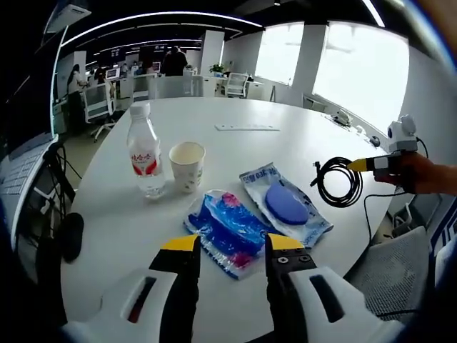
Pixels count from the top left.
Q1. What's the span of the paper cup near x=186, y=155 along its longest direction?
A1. That's around 98 millimetres.

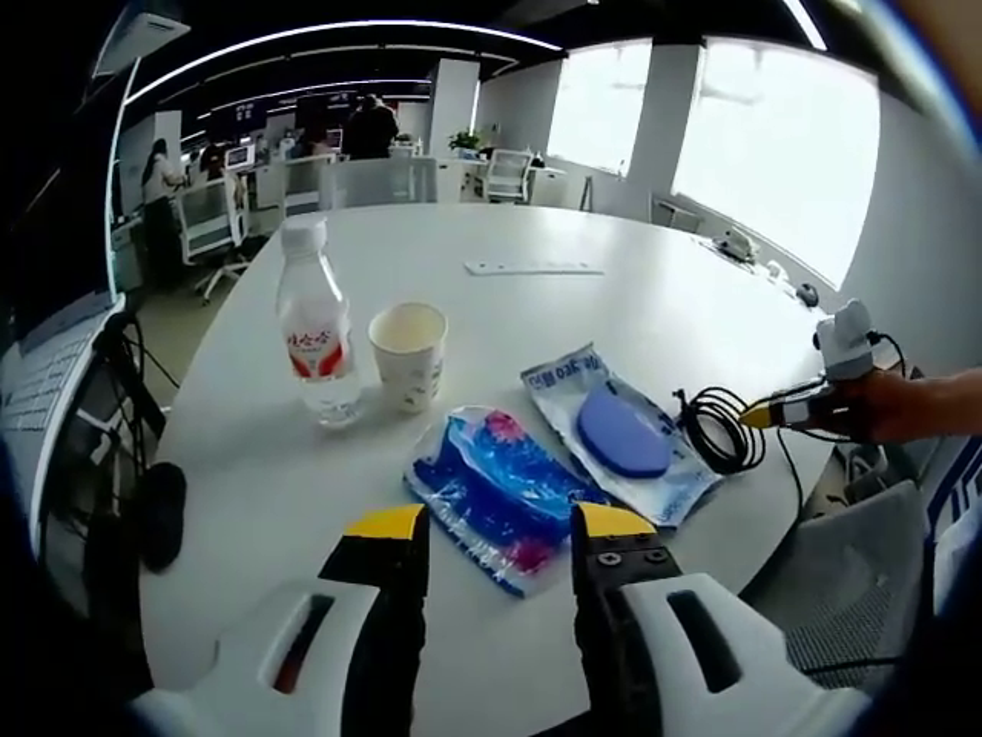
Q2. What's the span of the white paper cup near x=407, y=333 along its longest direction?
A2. That's around 99 millimetres.

